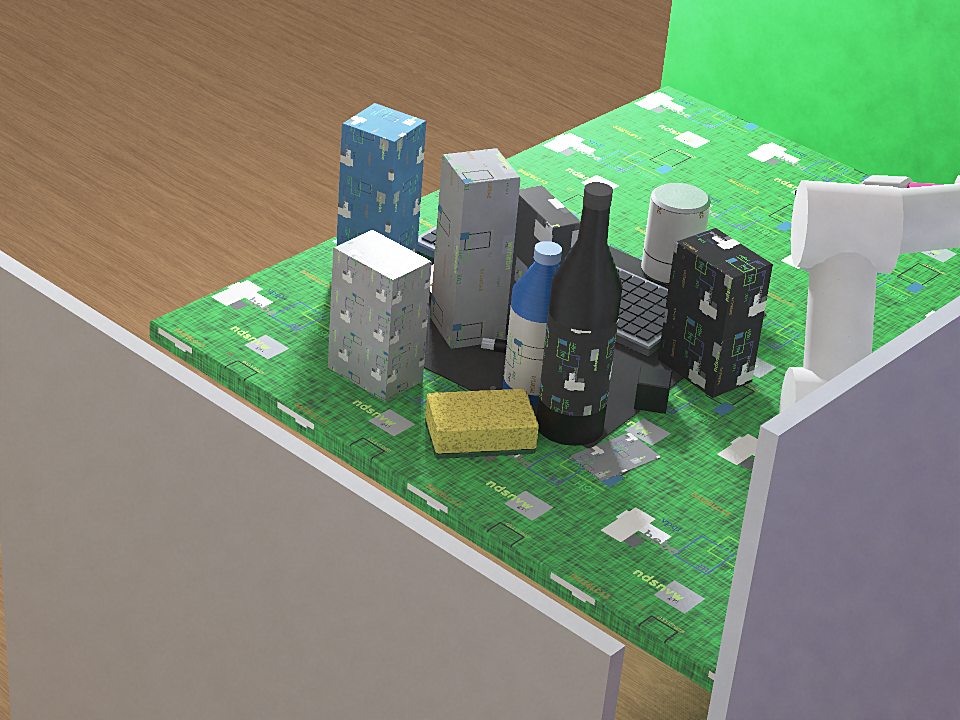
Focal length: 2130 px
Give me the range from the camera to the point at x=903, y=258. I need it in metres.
2.75
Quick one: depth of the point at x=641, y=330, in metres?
2.53
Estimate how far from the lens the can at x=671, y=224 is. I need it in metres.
2.60
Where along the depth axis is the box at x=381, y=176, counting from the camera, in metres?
2.51
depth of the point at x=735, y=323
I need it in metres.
2.40
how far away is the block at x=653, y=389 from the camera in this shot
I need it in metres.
2.39
